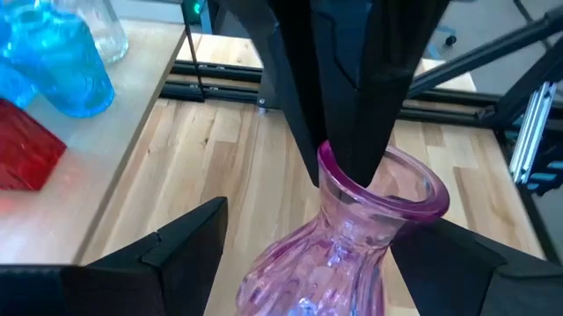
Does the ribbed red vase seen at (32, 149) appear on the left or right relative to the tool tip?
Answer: Left.
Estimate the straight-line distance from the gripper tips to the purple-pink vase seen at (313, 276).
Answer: About 28mm.
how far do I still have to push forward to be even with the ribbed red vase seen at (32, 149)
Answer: About 124mm.
